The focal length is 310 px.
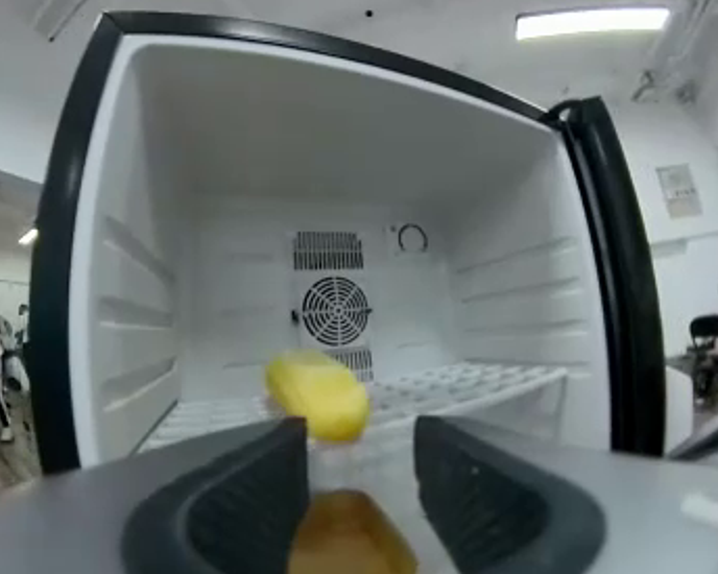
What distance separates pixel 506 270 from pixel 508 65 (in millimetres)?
3439

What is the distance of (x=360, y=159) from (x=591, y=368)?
305mm

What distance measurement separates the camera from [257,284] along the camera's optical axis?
1.146 ft

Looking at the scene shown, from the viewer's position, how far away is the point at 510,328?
35.0 cm

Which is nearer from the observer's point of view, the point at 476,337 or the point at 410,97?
the point at 410,97

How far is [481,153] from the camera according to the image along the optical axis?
30.2cm

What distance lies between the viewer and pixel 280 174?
0.312 metres

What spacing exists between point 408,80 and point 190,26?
6.04 inches

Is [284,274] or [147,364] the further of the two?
[284,274]

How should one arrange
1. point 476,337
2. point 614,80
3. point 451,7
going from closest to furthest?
point 476,337
point 451,7
point 614,80

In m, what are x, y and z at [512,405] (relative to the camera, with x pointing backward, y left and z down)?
(-0.347, -0.182, 0.144)

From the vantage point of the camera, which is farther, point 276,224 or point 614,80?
point 614,80

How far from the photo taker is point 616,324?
24.7 centimetres

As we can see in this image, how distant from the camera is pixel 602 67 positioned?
7.973 ft

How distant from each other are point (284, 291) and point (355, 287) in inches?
3.52

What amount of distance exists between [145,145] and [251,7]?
2.802 metres

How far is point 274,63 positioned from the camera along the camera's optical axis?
0.558 feet

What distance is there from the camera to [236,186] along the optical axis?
12.79 inches

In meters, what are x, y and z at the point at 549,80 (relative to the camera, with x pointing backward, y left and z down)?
(-2.697, -2.092, -2.208)

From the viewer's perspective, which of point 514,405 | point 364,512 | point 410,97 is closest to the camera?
point 410,97

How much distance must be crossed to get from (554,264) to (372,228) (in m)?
0.227

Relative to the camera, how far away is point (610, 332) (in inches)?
9.90

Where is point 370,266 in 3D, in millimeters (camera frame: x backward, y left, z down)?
(-409, -15, -27)
